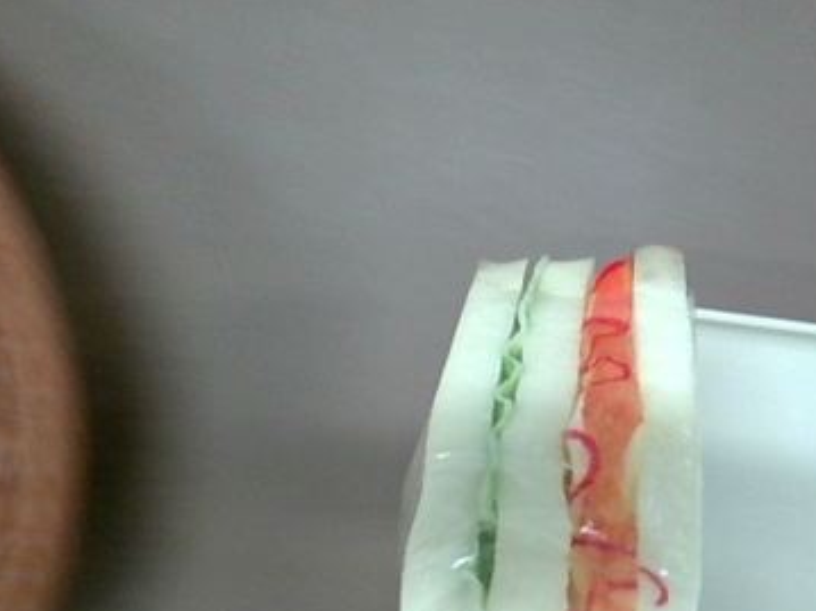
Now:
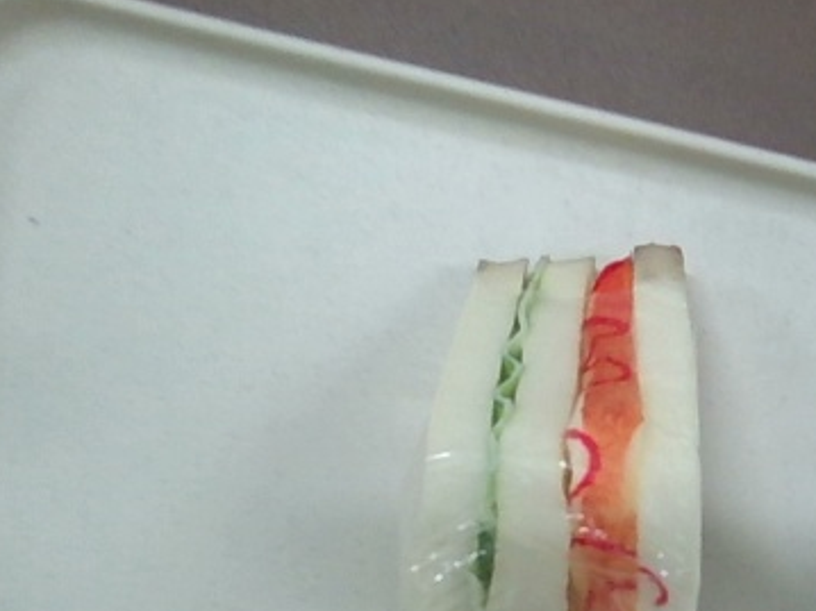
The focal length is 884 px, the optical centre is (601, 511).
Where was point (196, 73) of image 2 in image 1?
[701, 340]
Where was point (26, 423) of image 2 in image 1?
hidden
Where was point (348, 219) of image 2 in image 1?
[804, 424]
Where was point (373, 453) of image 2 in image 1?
out of view
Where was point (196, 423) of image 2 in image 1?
[703, 568]
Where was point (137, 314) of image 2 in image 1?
hidden
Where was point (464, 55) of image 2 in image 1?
out of view
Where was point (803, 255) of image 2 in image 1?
out of view
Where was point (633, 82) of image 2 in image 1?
out of view
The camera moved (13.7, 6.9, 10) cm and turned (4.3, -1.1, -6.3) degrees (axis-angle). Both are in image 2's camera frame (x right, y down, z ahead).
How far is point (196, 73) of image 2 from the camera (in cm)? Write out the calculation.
In image 1: (701, 340)
Lens distortion: small
Corrected for the turn = (701, 340) rotated by (-4.3, 1.1, 6.3) degrees = (731, 420)
Shift in x = 731 - 196 = 535 px
Pixels from centre = 731 - 601 = 130 px
Depth = (focal length × move right - pixels from centre × move ahead) / shift = (884 × 13.7 - 130 × 10) / 535 = (12110.8 - 1300) / 535 = 10810.8 / 535 = 20.2 cm
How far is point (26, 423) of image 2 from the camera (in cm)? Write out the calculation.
In image 1: hidden, so can't triangulate
Depth by eye ≈ 21.4 cm
